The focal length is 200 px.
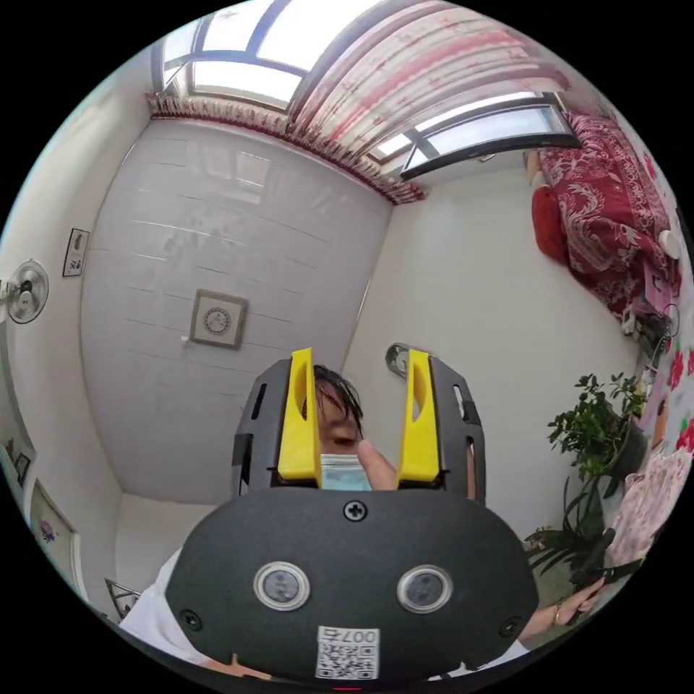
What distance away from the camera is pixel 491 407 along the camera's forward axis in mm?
1131

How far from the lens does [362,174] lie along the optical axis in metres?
1.81

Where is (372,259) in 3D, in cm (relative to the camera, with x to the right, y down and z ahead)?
(32.2, -123.6, 245.0)

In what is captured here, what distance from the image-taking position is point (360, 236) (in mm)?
2266

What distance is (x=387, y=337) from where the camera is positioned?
211.9 cm

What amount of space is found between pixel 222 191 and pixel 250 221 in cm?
47.7

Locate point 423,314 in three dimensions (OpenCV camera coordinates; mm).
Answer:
(689, -367, 1763)

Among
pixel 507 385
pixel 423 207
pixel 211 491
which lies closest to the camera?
pixel 507 385

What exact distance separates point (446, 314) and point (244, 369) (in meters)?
2.16

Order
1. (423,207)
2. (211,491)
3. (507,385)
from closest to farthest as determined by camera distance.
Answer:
1. (507,385)
2. (423,207)
3. (211,491)

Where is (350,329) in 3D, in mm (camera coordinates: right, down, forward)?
(33, -341, 2667)

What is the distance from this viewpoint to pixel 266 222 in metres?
1.75

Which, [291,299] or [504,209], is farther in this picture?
[291,299]

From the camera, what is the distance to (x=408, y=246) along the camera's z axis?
200.9 cm

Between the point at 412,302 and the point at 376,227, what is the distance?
123.1 cm

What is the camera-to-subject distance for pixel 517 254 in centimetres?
103.9

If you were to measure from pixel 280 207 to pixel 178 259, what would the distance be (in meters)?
1.19

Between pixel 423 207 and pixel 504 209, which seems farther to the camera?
pixel 423 207

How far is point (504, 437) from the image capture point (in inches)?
39.33

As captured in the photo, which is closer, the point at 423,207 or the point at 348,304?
the point at 423,207

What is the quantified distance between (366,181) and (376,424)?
2830mm

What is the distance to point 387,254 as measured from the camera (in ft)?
7.54

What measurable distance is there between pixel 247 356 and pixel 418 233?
2.33 m
